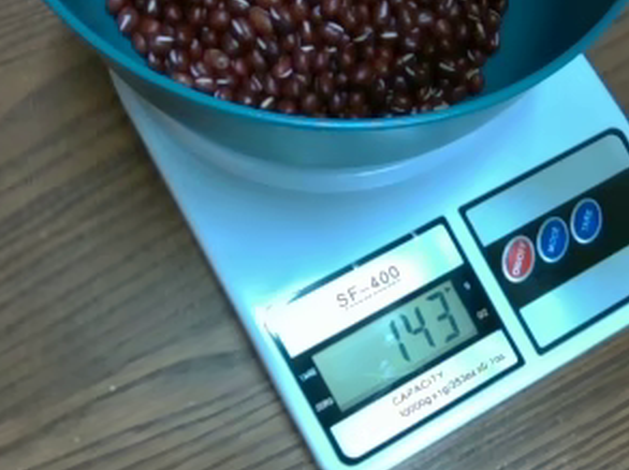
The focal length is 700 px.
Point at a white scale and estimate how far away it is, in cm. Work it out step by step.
Position in the image: (436, 273)
Endpoints: (225, 289), (603, 85)
Size in pixels = sqrt((603 - 225)**2 + (289 - 85)**2) = 430 px
Physical size ~ 15.0 cm
Depth = focal length * physical size / size in pixels = 700 * 15.0 / 430 = 24.4 cm
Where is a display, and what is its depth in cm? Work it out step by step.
Position in the image: (421, 329)
Endpoints: (327, 383), (465, 304)
Size in pixels = sqrt((465 - 327)**2 + (383 - 304)**2) = 159 px
Physical size ~ 5.1 cm
Depth = focal length * physical size / size in pixels = 700 * 5.1 / 159 = 22.5 cm
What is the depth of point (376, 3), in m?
0.21
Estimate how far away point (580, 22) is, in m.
0.18
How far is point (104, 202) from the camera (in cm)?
24.2
